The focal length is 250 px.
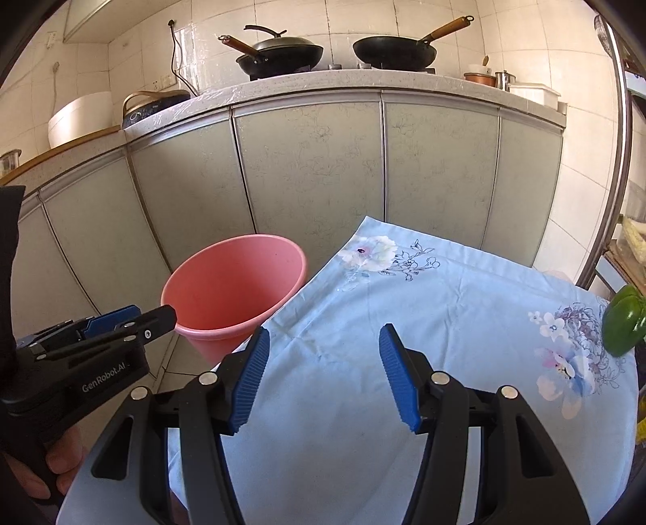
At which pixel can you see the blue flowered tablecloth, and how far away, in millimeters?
[424, 323], 247 millimeters

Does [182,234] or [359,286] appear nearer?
[359,286]

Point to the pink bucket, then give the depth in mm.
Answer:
[238,279], 447 mm

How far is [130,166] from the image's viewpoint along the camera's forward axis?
0.563 metres

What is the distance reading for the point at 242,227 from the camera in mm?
730

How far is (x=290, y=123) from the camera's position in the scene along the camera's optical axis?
55.9 centimetres

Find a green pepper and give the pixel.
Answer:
(624, 321)

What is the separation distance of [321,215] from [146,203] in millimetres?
589

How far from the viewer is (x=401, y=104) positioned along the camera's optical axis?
52.7cm

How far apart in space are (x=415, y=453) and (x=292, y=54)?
96.8cm

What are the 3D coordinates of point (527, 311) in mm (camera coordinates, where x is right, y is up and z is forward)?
(254, -55, 230)

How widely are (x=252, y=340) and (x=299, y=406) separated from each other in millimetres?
120

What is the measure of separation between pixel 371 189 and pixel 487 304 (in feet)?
1.650

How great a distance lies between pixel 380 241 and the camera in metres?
0.370

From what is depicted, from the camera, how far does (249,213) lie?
70.3 centimetres

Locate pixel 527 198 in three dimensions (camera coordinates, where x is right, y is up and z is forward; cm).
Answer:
(76.0, 25.6, 67.1)

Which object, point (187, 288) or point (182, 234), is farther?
point (182, 234)

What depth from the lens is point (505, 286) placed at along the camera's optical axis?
0.263m

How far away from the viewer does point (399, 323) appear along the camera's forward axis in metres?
0.253

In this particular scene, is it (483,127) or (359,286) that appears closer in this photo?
(359,286)
